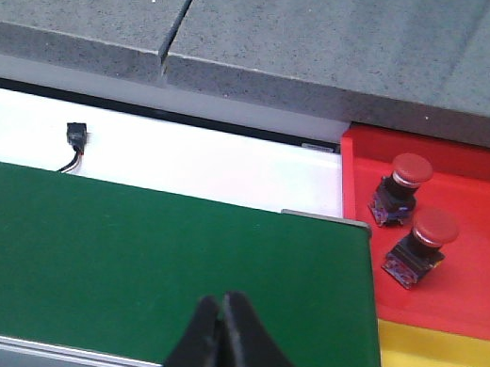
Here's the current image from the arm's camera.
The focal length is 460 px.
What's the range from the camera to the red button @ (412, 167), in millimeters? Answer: 435 millimeters
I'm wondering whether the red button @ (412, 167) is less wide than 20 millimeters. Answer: No
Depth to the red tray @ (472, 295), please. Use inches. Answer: 17.2 inches
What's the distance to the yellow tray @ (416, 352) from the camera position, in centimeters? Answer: 39.0 centimeters
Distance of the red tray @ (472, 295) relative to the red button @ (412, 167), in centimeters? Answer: 13.2 centimeters
